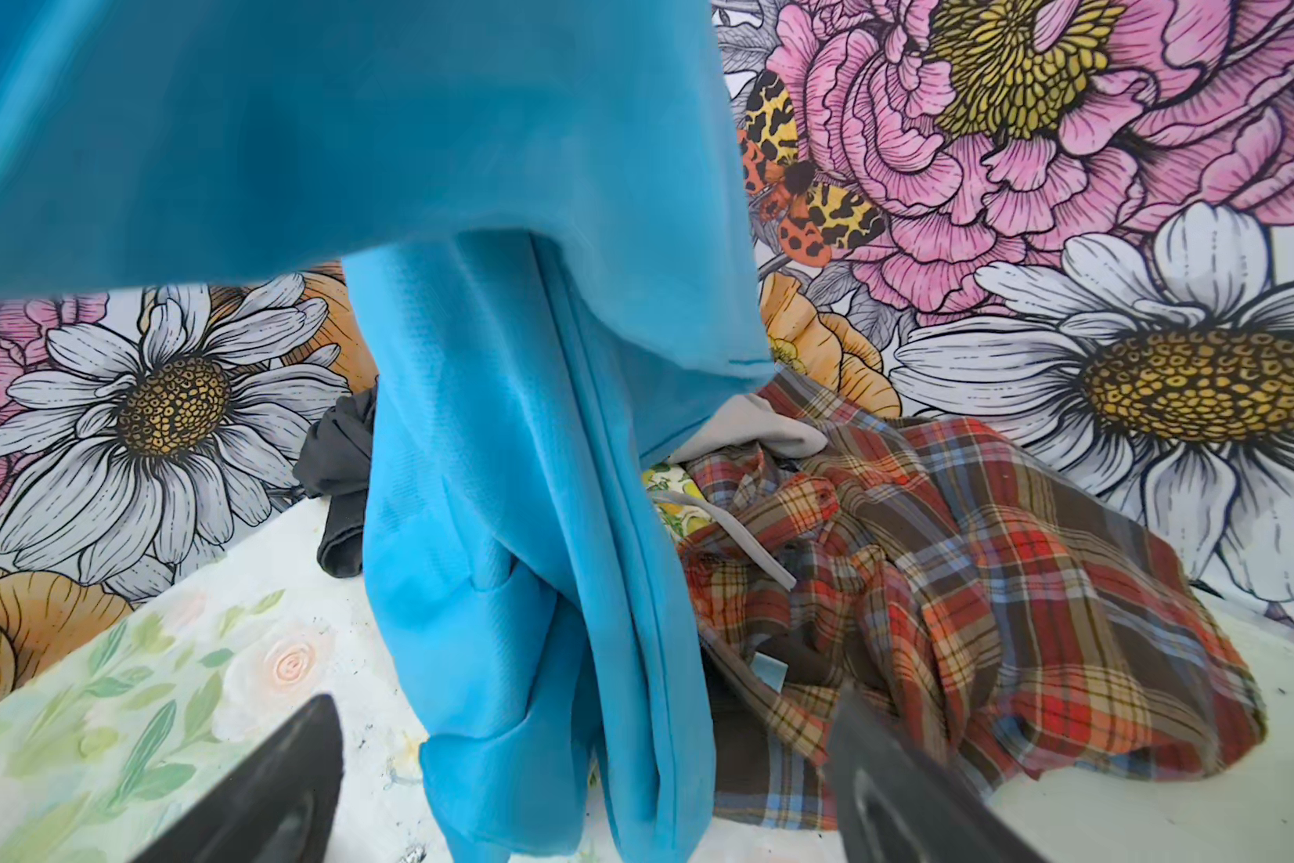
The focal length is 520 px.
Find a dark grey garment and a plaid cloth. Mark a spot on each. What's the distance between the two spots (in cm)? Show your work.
Dark grey garment: pixel (340, 437), depth ≈ 51.2 cm
Plaid cloth: pixel (987, 603), depth ≈ 33.3 cm
Gap in the image plane ≈ 50.2 cm
Depth gap = 51.2 - 33.3 = 17.9 cm
Distance = √(gap in the image plane² + depth gap²) = √(50.2² + 17.9²) = 53.3 cm
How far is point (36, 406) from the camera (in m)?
0.44
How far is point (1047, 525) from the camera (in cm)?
36.6
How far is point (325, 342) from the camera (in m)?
0.60
